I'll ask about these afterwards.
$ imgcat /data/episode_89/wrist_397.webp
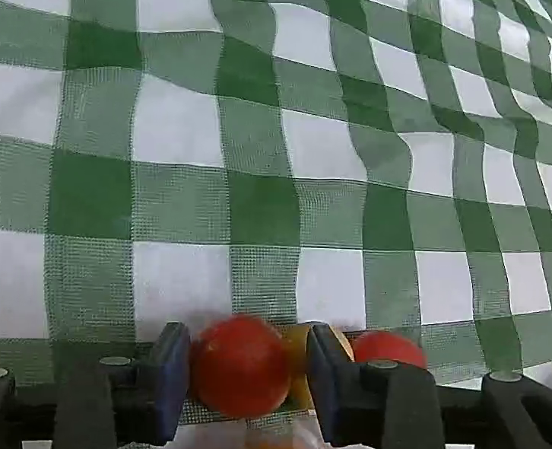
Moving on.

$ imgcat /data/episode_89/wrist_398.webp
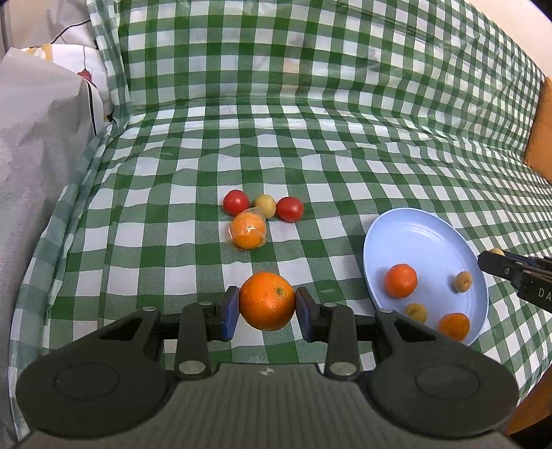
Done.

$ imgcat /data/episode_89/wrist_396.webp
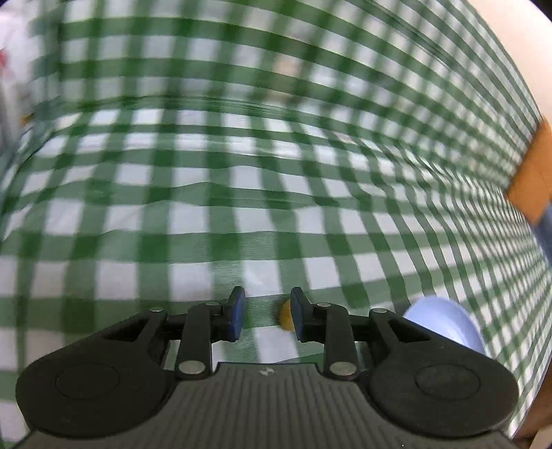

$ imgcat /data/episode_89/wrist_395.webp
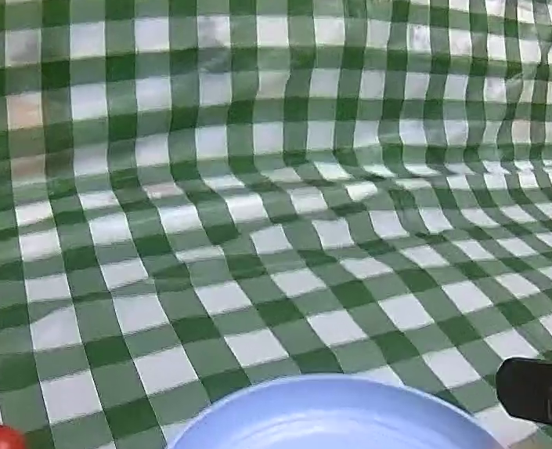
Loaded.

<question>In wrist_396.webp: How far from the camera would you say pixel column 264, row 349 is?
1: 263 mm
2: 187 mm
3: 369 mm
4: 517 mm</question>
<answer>2</answer>
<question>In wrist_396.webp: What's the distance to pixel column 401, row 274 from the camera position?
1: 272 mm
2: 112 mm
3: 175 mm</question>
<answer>1</answer>
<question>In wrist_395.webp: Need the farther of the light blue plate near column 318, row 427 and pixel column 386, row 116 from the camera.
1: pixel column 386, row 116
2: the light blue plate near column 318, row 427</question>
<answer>1</answer>
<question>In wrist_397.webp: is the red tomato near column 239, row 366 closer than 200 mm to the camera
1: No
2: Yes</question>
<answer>2</answer>
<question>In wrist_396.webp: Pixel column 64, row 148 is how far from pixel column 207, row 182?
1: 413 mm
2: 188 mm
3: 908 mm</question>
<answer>2</answer>
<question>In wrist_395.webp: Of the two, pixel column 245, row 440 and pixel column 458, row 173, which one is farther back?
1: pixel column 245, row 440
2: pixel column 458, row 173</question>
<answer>2</answer>
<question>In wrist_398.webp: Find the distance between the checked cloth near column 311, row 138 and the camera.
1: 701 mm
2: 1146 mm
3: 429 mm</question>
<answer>3</answer>
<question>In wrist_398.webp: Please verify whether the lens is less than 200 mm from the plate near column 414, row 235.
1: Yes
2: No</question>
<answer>2</answer>
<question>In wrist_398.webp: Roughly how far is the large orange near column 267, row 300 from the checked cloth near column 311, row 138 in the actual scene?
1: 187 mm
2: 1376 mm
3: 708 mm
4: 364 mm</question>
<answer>4</answer>
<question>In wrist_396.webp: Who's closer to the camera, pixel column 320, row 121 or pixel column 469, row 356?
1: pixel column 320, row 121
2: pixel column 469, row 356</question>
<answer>2</answer>
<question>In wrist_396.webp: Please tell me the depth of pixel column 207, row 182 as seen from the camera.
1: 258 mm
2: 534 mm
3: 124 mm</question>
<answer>1</answer>
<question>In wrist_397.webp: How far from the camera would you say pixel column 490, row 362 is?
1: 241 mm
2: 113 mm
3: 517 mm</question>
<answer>1</answer>
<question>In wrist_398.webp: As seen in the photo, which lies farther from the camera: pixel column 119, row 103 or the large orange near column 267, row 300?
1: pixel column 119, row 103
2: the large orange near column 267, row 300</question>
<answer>1</answer>
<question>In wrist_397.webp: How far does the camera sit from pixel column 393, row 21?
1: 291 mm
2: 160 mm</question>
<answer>1</answer>
